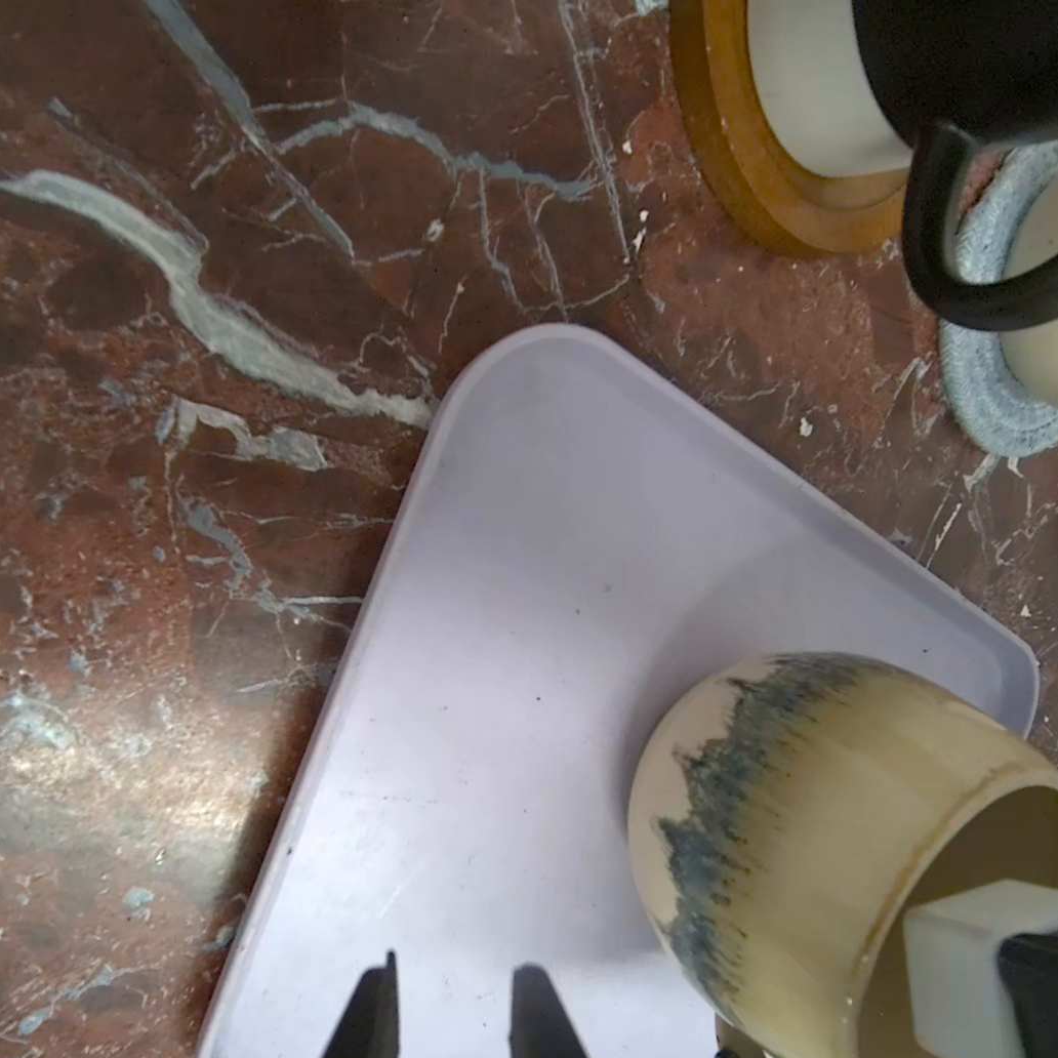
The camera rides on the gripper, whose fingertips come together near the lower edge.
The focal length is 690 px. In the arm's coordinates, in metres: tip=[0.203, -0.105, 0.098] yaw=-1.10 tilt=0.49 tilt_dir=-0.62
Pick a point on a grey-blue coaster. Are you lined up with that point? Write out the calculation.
Grey-blue coaster: pixel (1002, 416)
Going straight down, the gripper lands at: (302, 759)
Error right in the image: about 0.267 m
Error up in the image: about 0.077 m
Image right, in the arm's axes = (cos(yaw), sin(yaw)) = (cos(-1.10), sin(-1.10)) = (0.454, -0.891)
Image up, in the arm's axes = (-sin(yaw), cos(yaw)) = (0.891, 0.454)
Move = error right * image right + error up * image up = 0.267 * (0.454, -0.891) + 0.077 * (0.891, 0.454) = (0.190, -0.203) m
Target = tip + move = (0.203, -0.105) + (0.190, -0.203) = (0.393, -0.308) m
Length of the move = sqrt(0.190^2 + (-0.203)^2) = 0.278 m
Lined up (within 0.02 m)? 0.278 >= 0.02, so no
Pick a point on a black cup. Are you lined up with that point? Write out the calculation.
Black cup: pixel (981, 70)
Going straight down, the gripper lands at: (302, 759)
Error right in the image: about 0.131 m
Error up in the image: about 0.138 m
Image right, in the arm's axes = (cos(yaw), sin(yaw)) = (cos(-1.10), sin(-1.10)) = (0.454, -0.891)
Image up, in the arm's axes = (-sin(yaw), cos(yaw)) = (0.891, 0.454)
Move = error right * image right + error up * image up = 0.131 * (0.454, -0.891) + 0.138 * (0.891, 0.454) = (0.182, -0.054) m
Target = tip + move = (0.203, -0.105) + (0.182, -0.054) = (0.385, -0.159) m
Length of the move = sqrt(0.182^2 + (-0.054)^2) = 0.190 m
Lined up (within 0.02 m)? 0.190 >= 0.02, so no
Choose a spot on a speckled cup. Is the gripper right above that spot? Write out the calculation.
Speckled cup: pixel (830, 797)
Going straight down, the gripper lands at: (302, 759)
Error right in the image: about 0.108 m
Error up in the image: about -0.004 m
Image right, in the arm's axes = (cos(yaw), sin(yaw)) = (cos(-1.10), sin(-1.10)) = (0.454, -0.891)
Image up, in the arm's axes = (-sin(yaw), cos(yaw)) = (0.891, 0.454)
Move = error right * image right + error up * image up = 0.108 * (0.454, -0.891) + (-0.004) * (0.891, 0.454) = (0.045, -0.098) m
Target = tip + move = (0.203, -0.105) + (0.045, -0.098) = (0.248, -0.203) m
Length of the move = sqrt(0.045^2 + (-0.098)^2) = 0.108 m
Lined up (within 0.02 m)? 0.108 >= 0.02, so no
